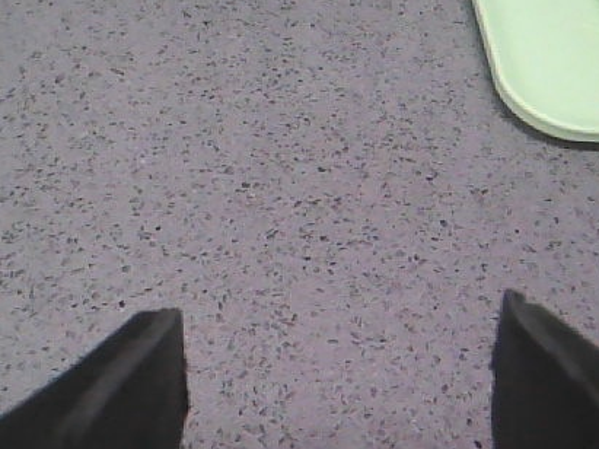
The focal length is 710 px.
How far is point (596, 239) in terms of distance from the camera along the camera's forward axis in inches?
10.88

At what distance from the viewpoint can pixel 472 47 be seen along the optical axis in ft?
1.11

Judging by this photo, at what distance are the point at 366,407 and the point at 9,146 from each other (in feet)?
0.54

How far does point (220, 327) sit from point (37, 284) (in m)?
0.06

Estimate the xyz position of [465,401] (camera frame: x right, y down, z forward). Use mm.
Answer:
(54, 57, 232)

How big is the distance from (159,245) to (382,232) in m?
0.08

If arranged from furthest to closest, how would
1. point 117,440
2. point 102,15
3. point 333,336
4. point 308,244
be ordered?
point 102,15, point 308,244, point 333,336, point 117,440

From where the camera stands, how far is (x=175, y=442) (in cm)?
11.3

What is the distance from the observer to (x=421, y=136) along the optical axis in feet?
0.99

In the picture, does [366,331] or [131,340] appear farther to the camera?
[366,331]

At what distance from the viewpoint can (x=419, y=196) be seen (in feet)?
0.92

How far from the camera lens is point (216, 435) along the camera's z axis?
220mm

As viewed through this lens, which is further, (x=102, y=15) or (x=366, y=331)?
(x=102, y=15)

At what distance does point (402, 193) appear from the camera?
0.922 feet

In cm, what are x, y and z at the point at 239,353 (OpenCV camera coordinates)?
(-1.9, 4.2, 23.6)

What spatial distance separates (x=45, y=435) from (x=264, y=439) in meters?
0.15

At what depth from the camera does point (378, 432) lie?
22.4 cm

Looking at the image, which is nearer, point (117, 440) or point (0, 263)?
point (117, 440)

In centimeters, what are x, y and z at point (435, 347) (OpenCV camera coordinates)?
(4.6, 4.2, 24.3)

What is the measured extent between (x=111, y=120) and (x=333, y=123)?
0.296 feet

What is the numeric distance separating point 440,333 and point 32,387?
0.13 metres

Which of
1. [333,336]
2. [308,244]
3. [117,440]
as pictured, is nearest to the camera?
[117,440]

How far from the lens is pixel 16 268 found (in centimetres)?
24.8
